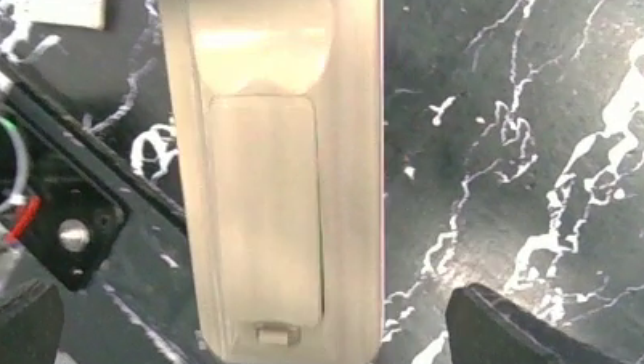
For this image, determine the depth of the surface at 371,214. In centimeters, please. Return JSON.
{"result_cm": 16.4}
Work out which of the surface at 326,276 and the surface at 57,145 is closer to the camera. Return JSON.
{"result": "surface at 326,276"}
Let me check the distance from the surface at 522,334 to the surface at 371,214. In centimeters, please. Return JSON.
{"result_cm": 6.1}
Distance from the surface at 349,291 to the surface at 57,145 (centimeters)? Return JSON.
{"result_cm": 32.2}
